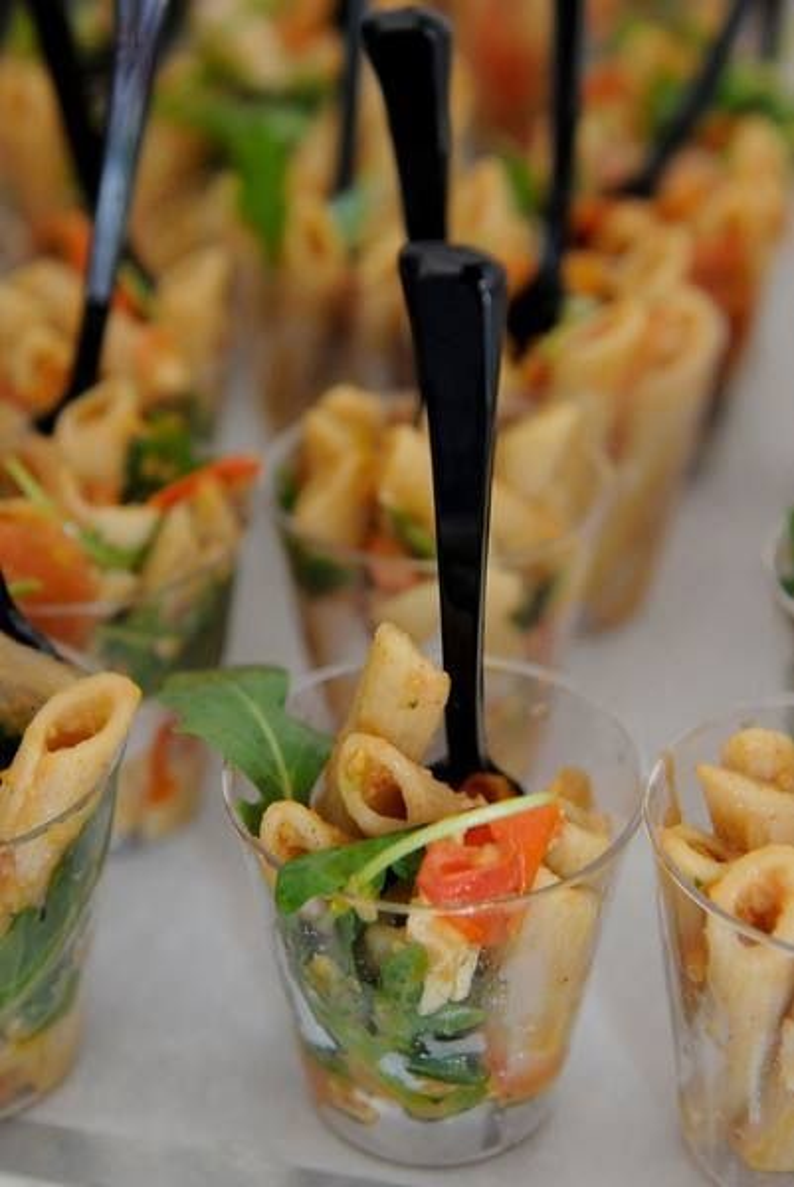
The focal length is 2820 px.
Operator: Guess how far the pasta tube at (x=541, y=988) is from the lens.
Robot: Around 46.6 centimeters
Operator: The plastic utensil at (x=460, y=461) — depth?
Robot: Around 45.7 centimeters
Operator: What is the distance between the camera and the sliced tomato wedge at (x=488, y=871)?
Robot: Around 45.7 centimeters
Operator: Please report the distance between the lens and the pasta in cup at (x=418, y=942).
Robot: Around 44.7 centimeters
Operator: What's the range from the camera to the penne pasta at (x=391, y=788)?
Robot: Around 47.3 centimeters
